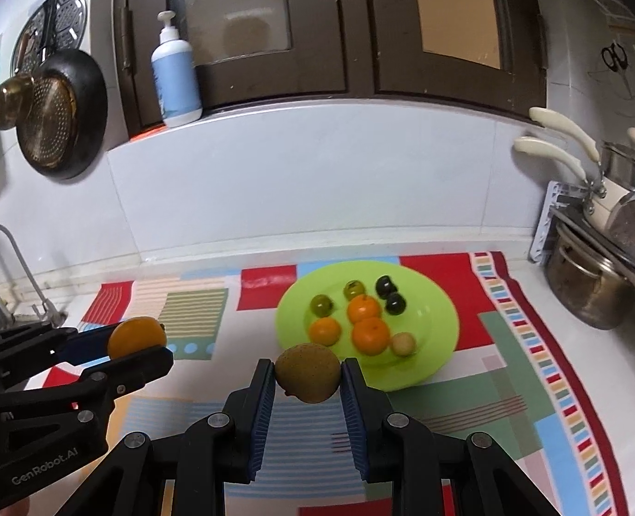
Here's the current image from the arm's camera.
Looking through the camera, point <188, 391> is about 25.7 cm away.
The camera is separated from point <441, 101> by 37.2 cm.
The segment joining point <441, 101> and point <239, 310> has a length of 43.9 cm.
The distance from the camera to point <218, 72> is 34.2 cm.
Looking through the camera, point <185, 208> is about 38.5 cm away.
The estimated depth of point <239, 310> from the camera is 36.5 cm.
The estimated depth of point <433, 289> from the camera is 35.0 cm.
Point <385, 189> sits 38.8 cm from the camera.
